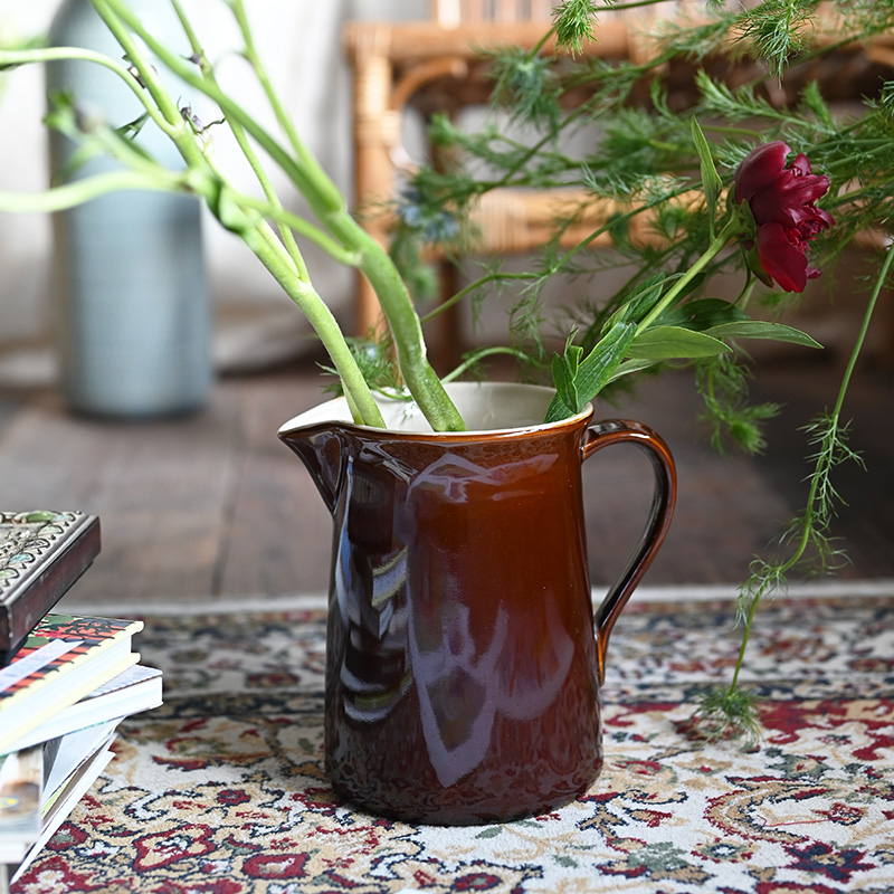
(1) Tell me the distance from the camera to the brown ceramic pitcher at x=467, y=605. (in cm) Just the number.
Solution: 85.6
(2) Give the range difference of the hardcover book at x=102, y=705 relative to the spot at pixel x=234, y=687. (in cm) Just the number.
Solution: -22.2
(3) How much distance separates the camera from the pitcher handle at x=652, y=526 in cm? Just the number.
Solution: 92.9
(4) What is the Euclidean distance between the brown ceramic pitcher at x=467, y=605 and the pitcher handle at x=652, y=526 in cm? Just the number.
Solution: 12.4
